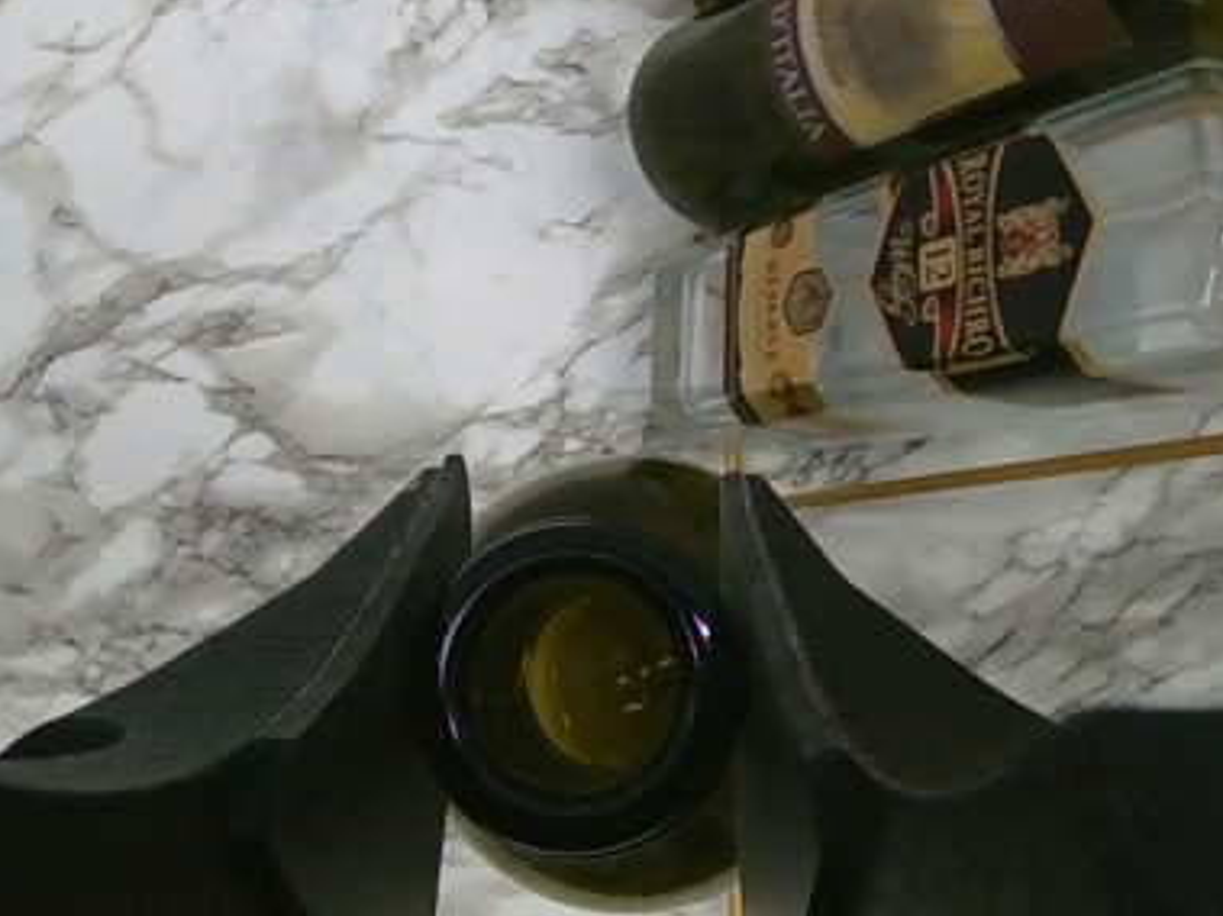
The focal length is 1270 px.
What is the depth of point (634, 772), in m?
0.11
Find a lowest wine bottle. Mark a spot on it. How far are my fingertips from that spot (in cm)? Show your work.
Where the fingertips would meet: pixel (595, 502), depth ≈ 14.9 cm
Lowest wine bottle: pixel (1198, 230), depth ≈ 26.1 cm
Ahead = object depth − fingertip depth = 26.1 − 14.9 = 11.2 cm
Right of the fingertips ≈ 12.0 cm
Down from the fingertips ≈ -4.2 cm
Straight-line distance = √(ahead² + right² + down²) = √(11.2² + 12.0² + (-4.2)²) = 16.9 cm
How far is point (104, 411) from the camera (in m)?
0.46
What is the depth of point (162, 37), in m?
0.49
